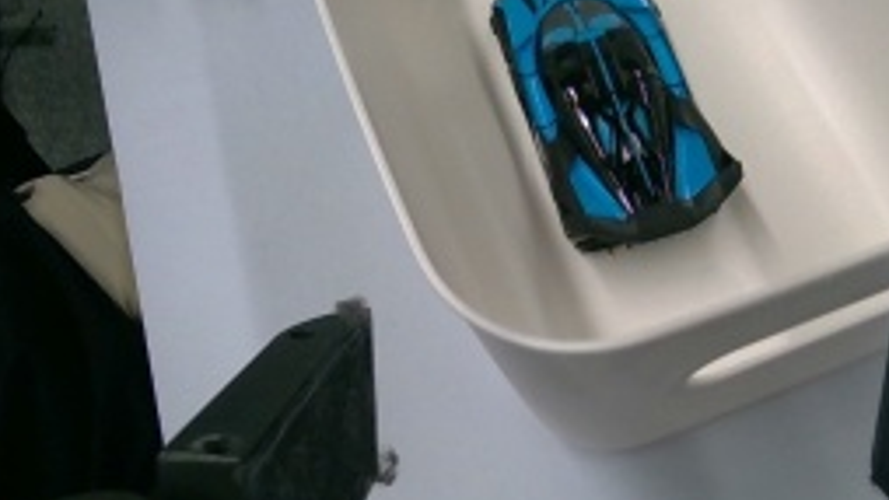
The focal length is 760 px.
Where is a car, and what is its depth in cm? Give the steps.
Location: (614, 99)
Endpoints: (530, 125), (681, 71)
Span in the image = √((681 − 530)² + (125 − 71)²) = 160 px
Physical span ≈ 6.3 cm
Distance from the camera = focal length × physical span ÷ span in the image = 760 × 6.3 ÷ 160 = 29.9 cm
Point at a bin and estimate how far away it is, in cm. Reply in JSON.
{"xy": [474, 159], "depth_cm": 33.3}
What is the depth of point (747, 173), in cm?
31.6
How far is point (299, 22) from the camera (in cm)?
37.1
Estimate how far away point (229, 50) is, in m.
0.369
